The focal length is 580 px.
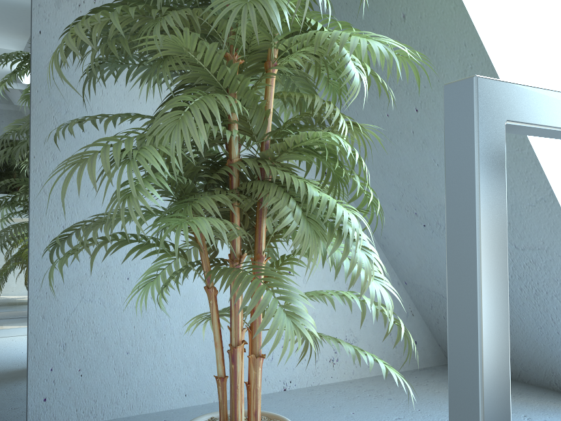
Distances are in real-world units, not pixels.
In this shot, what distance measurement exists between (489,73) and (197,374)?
169 cm

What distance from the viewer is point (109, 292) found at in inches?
92.6

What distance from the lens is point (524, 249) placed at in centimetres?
233

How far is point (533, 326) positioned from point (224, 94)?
193 centimetres

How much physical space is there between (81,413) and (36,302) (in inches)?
18.9

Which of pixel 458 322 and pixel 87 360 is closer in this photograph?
pixel 458 322

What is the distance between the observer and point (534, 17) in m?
2.03

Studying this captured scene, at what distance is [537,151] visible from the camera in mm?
2013

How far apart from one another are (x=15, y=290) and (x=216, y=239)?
1.01 meters

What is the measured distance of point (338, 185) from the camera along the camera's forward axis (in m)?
1.49

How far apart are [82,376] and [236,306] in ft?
3.84

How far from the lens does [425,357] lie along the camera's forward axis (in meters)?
3.23

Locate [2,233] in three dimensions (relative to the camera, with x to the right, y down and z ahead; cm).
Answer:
(-105, 9, 217)

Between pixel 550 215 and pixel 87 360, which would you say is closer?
pixel 550 215

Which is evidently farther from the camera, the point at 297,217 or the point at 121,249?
the point at 121,249

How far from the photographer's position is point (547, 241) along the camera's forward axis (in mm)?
2217

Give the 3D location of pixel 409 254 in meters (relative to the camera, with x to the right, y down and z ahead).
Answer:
(0.65, 0.22, 2.93)

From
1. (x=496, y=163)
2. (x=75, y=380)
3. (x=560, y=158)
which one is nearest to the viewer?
(x=496, y=163)

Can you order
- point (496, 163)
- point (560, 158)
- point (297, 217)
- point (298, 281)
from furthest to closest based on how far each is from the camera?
point (298, 281) > point (560, 158) > point (297, 217) > point (496, 163)

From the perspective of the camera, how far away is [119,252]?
238cm

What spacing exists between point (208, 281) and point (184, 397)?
122 cm

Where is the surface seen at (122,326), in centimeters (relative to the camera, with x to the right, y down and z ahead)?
(-65, 48, 237)

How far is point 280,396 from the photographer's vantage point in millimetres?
2663
